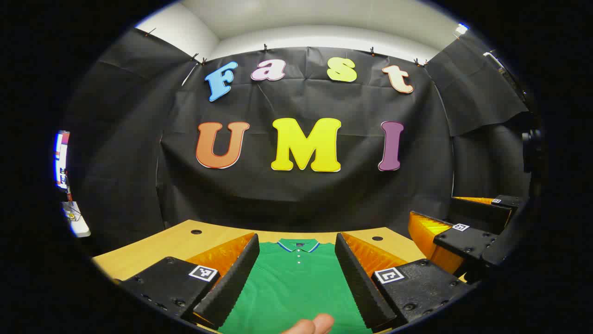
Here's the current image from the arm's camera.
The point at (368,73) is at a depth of 65.8 centimetres.
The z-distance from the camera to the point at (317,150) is 70.4 centimetres.
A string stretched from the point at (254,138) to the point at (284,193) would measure 35.5 centimetres.
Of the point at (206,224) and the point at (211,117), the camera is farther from the point at (211,117).
